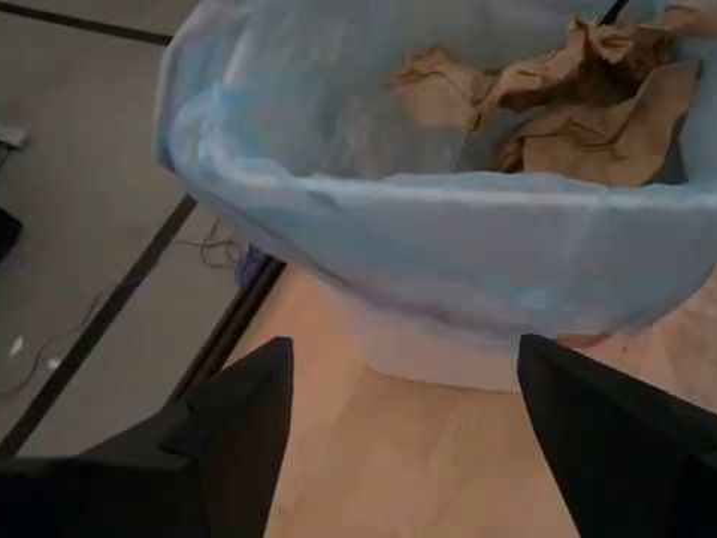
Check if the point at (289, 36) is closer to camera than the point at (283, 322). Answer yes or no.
yes
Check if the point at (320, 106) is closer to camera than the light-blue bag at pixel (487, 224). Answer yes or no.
no
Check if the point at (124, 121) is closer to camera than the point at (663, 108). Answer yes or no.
no
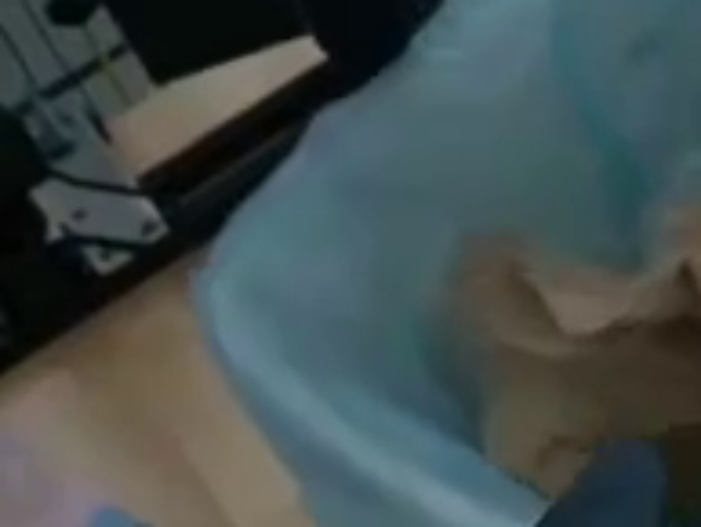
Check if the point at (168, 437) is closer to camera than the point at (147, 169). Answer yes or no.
yes
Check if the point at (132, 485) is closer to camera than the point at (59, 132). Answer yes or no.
yes
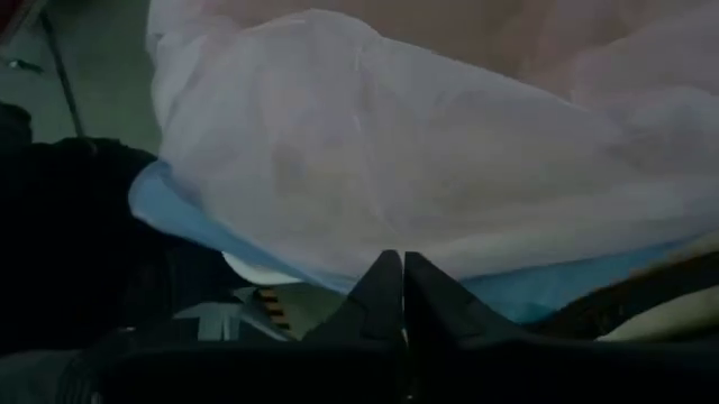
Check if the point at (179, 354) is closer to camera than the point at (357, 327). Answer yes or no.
yes
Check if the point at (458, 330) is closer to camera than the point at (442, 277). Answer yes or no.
yes
